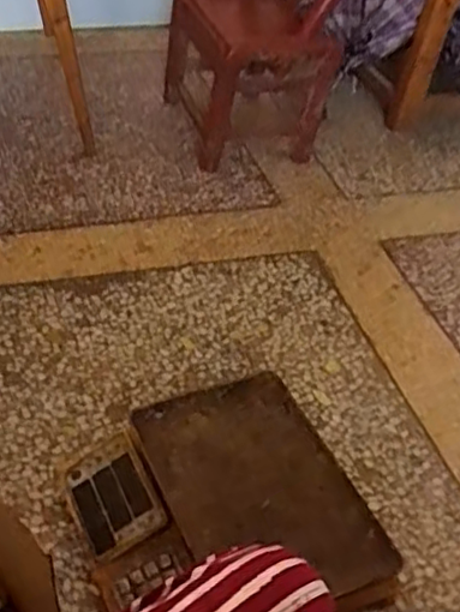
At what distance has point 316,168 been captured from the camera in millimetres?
2000

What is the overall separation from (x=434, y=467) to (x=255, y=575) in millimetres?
774

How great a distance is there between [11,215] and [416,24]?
107.9 cm

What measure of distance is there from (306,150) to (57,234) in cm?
71.5

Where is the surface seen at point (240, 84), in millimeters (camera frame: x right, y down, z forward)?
(22, -519, 1740)

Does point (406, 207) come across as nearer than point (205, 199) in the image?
No

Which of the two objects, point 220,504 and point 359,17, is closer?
point 220,504

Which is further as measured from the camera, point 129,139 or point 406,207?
point 406,207

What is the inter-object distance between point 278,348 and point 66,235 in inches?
19.58

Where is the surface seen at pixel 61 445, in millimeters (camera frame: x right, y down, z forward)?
(-260, 217, 1102)

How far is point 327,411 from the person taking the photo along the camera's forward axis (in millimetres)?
1217

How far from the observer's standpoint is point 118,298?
1355mm

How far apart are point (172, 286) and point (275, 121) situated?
616mm

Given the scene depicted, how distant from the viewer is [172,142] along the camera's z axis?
1.794 metres

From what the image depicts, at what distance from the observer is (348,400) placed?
4.104 ft

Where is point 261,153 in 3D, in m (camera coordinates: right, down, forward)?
(0.074, -0.382, 1.857)

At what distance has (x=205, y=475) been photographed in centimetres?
97.2

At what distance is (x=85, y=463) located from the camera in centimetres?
104.4

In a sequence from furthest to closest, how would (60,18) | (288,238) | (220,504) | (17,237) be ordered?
(288,238) > (60,18) > (17,237) > (220,504)

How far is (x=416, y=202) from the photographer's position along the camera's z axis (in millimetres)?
2077

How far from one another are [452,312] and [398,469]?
43.4cm

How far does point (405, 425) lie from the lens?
122.9 centimetres

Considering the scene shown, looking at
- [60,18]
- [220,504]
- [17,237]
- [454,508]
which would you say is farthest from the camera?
[60,18]
